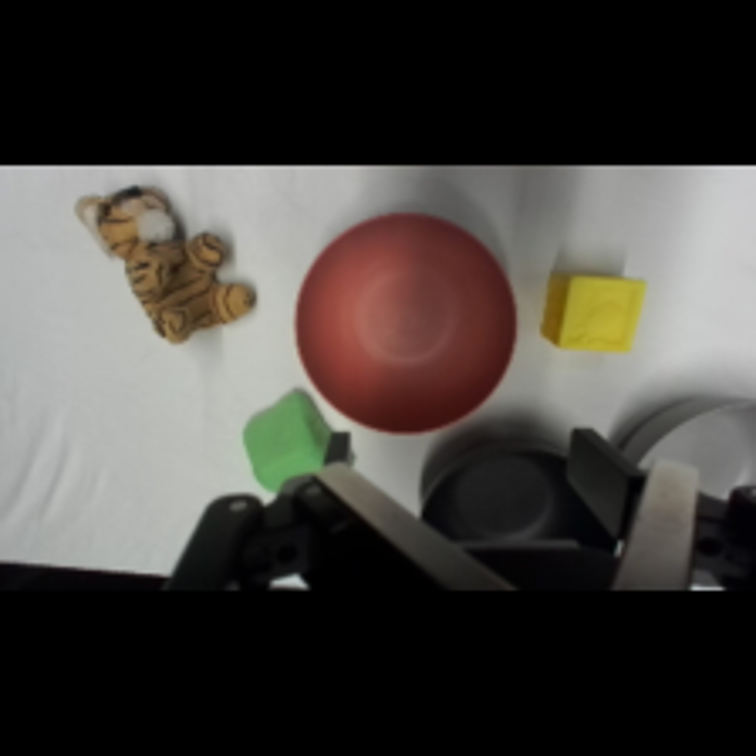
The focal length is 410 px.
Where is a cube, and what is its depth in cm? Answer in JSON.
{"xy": [595, 312], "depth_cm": 31.8}
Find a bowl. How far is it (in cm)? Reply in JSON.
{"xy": [406, 322], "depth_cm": 37.3}
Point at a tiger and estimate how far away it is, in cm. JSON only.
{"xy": [167, 261], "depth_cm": 31.2}
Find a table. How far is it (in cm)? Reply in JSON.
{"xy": [102, 440], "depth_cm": 44.4}
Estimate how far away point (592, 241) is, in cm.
34.6
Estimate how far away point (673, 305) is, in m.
0.356
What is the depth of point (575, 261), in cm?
35.2
